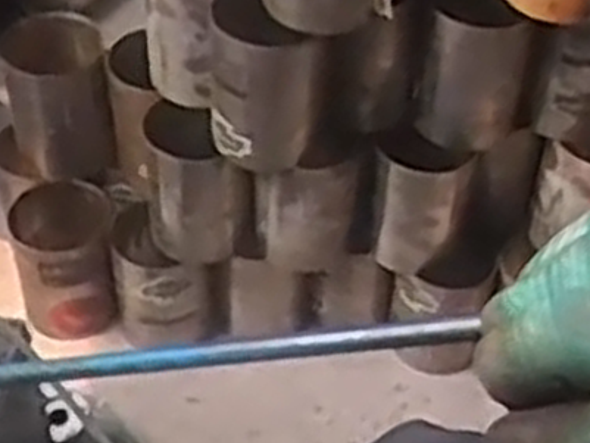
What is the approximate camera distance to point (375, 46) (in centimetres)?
89.8

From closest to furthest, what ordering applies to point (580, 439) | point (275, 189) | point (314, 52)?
point (580, 439) → point (314, 52) → point (275, 189)

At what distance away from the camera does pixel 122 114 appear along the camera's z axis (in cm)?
105.0

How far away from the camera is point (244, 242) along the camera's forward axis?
1.05 m

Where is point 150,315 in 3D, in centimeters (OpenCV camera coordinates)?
(-13.3, 8.7, 109.6)

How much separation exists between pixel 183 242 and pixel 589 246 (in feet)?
2.09

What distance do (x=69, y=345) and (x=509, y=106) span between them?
48.7 centimetres

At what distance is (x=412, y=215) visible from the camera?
0.99 m

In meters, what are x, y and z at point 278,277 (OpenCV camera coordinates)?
(-0.014, 0.051, 1.070)

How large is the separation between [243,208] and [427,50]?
21.4cm

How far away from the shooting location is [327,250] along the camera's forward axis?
1.03 meters

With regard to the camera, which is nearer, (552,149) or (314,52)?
(314,52)

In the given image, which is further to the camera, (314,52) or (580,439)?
(314,52)

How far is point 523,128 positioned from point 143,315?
392 millimetres

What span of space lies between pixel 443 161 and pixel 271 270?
0.19 meters

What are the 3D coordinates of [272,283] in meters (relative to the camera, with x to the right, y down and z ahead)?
(-0.020, 0.056, 1.078)

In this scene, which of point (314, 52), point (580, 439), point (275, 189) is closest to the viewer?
point (580, 439)

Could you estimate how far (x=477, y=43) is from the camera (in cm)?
89.8

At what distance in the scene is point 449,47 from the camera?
0.90 meters

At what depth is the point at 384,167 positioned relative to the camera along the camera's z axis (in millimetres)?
965

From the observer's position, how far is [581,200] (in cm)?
98.9
